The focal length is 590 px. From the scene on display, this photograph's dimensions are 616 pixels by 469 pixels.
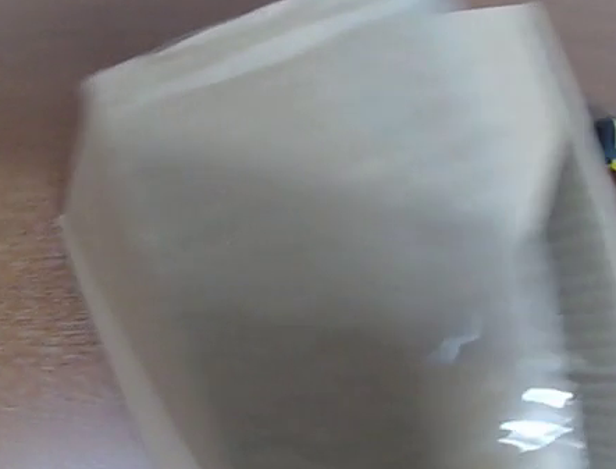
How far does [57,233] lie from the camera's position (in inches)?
9.78

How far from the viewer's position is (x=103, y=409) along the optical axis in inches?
9.75

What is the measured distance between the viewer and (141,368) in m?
0.251

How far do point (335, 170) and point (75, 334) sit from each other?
0.173 m

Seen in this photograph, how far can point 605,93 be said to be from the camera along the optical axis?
1.361 feet

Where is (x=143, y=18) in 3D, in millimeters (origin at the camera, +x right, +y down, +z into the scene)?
(-80, -110, 275)

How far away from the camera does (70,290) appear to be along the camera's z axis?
248 millimetres

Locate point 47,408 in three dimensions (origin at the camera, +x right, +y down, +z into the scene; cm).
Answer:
(-11.5, 8.0, 23.8)

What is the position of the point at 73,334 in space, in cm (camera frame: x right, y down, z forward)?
(-10.4, 4.6, 24.6)

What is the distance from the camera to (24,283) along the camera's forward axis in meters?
0.240

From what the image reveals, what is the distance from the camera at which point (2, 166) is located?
241 mm

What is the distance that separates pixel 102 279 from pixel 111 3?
139 mm

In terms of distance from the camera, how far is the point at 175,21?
28.2 centimetres

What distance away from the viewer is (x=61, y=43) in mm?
258
